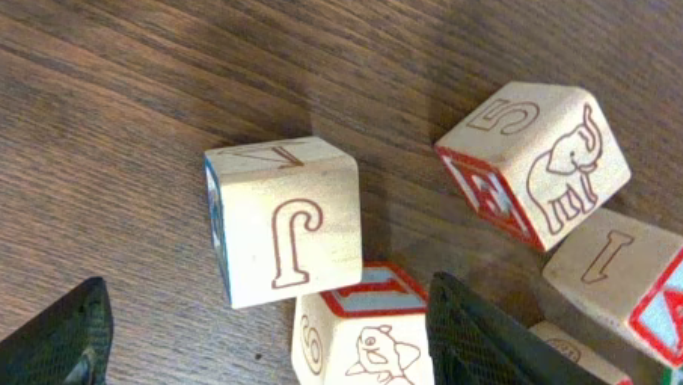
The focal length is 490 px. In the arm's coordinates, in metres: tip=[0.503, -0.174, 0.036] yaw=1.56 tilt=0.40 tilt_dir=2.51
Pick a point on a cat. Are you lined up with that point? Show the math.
Cat: pixel (370, 340)
Spot straight below the gripper: (249, 263)
Offset right in the image ~ 0.031 m
Offset up in the image ~ -0.025 m
Image right, in the arm's axes = (cos(yaw), sin(yaw)) = (cos(1.56), sin(1.56)) = (0.011, 1.000)
Image up, in the arm's axes = (-sin(yaw), cos(yaw)) = (-1.000, 0.011)
Move = offset right * image right + offset up * image up = 0.031 * (0.011, 1.000) + (-0.025) * (-1.000, 0.011) = (0.025, 0.031) m
New position = tip + move = (0.503, -0.174) + (0.025, 0.031) = (0.528, -0.143) m
Distance to move = sqrt(0.025**2 + 0.031**2) = 0.040 m
Lined up (within 0.02 m)? 0.040 >= 0.02, so no
